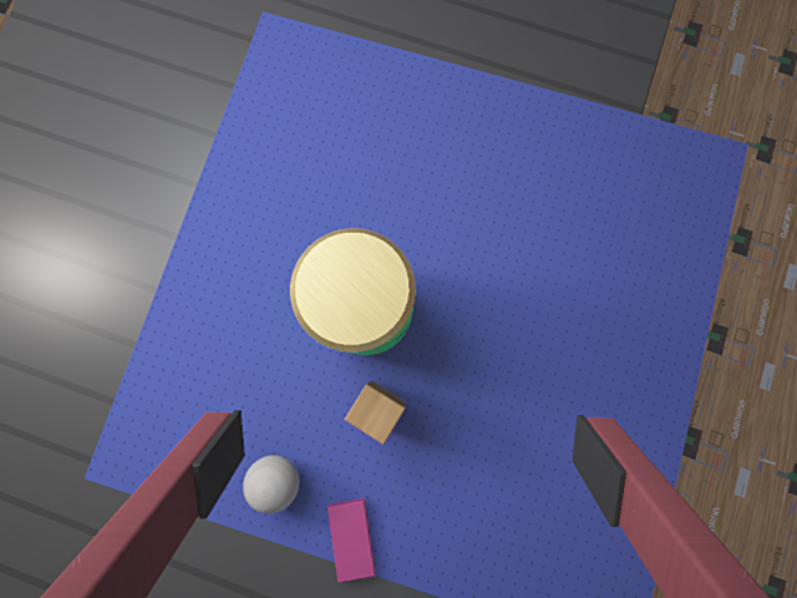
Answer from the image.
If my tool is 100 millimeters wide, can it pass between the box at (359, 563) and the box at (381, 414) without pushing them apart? nope
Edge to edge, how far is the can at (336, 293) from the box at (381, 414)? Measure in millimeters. 20 millimeters
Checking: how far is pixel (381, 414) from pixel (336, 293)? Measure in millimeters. 90 millimeters
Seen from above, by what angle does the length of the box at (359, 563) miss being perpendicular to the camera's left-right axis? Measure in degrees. 6 degrees
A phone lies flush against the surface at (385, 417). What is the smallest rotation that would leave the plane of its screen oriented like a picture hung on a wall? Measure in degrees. 90 degrees
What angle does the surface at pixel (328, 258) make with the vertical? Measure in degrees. 90 degrees
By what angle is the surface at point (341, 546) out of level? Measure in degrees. 0 degrees
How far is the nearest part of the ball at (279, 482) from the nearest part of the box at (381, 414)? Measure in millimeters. 58 millimeters
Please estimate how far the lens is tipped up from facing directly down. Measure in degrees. 8 degrees
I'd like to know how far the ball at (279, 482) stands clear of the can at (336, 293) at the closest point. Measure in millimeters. 91 millimeters
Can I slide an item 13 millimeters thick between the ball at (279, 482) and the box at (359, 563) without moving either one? yep
